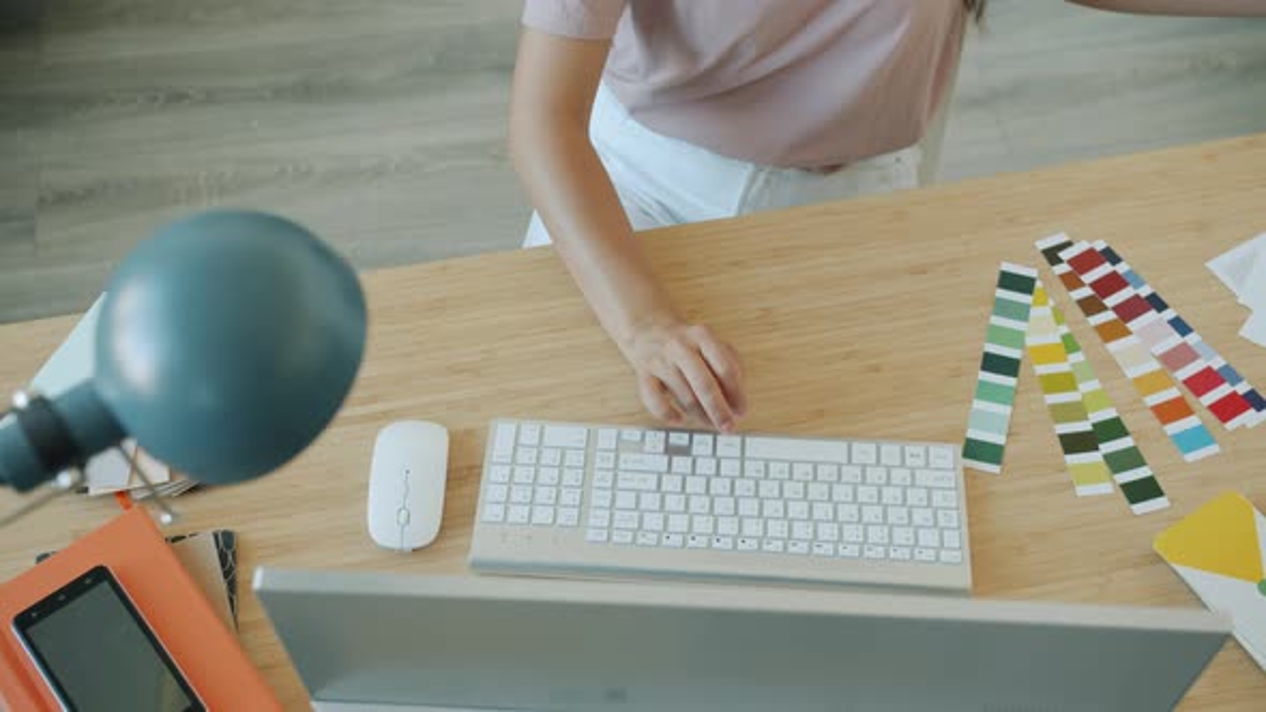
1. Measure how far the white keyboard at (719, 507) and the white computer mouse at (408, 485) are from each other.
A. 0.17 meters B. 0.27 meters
B
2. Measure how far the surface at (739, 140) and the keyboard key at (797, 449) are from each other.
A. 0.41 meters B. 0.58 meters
A
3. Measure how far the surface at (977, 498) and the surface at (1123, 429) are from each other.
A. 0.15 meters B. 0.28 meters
A
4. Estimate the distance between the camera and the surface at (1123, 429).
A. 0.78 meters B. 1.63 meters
B
